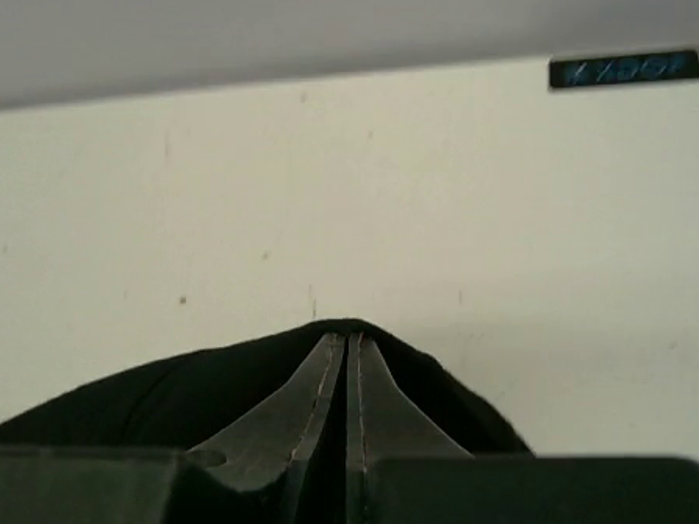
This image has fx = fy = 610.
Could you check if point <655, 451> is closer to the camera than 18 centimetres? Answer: No
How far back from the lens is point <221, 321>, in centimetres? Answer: 46.5 centimetres
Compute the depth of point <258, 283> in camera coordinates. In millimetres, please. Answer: 471 millimetres
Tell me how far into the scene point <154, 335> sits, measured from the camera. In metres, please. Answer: 0.477 metres
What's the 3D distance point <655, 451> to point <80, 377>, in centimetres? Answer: 40.9 centimetres
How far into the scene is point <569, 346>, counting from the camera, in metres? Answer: 0.379 metres
